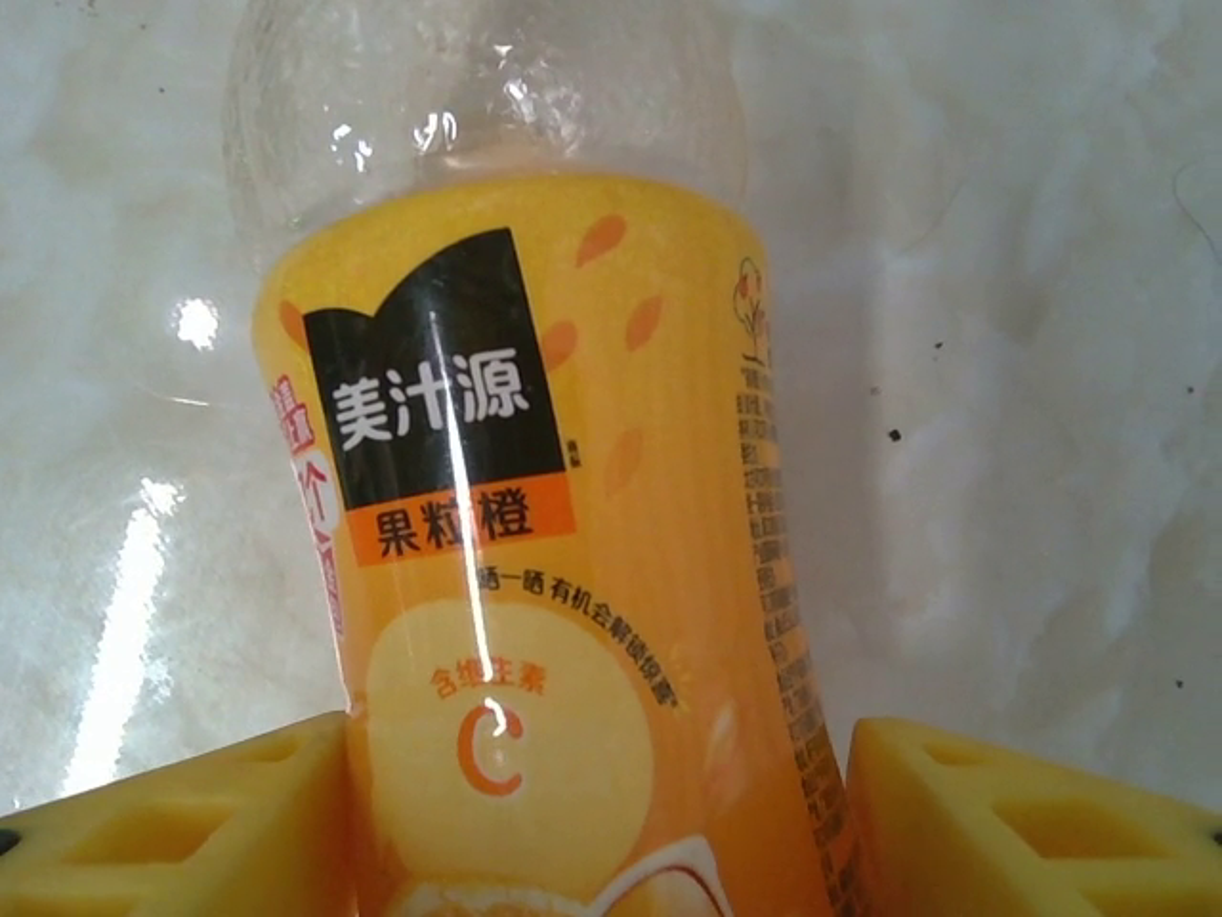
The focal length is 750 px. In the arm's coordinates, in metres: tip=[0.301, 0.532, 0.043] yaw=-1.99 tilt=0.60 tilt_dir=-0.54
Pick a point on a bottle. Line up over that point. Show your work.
Bottle: pixel (554, 535)
Where the gripper would land: (616, 750)
Error right in the image ≈ -0.009 m
Error up in the image ≈ 0.025 m
Image right, in the arm's axes = (cos(yaw), sin(yaw)) = (cos(-1.99), sin(-1.99)) = (-0.407, -0.913)
Image up, in the arm's axes = (-sin(yaw), cos(yaw)) = (0.913, -0.407)
Move = error right × image right + error up × image up = -0.009 × (-0.407, -0.913) + 0.025 × (0.913, -0.407) = (0.026, -0.002) m
Target = tip + move = (0.301, 0.532) + (0.026, -0.002) = (0.327, 0.530) m
Length of the move = √(0.026² + (-0.002)²) = 0.026 m
Lined up already (within 0.02 m)? 0.026 ≥ 0.02, so no
